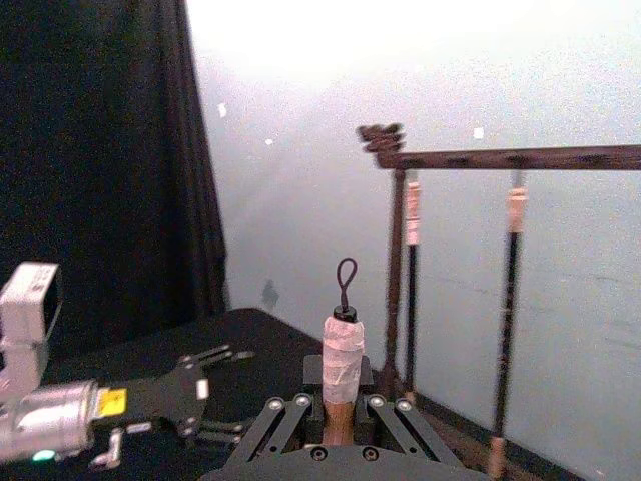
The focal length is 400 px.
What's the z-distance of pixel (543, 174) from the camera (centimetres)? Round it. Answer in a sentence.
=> Seen from the camera, pixel (543, 174) lies at a depth of 39 centimetres.
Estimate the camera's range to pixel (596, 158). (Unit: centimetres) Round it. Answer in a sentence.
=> The estimated depth of pixel (596, 158) from the camera is 22 centimetres.
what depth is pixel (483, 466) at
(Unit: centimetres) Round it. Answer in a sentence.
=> Pixel (483, 466) sits 31 centimetres from the camera.
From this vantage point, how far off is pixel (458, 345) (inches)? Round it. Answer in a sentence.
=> The camera sees pixel (458, 345) at a depth of 20 inches.
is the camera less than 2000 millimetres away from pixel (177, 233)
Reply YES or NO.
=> YES
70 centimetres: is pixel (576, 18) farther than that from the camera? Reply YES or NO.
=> NO
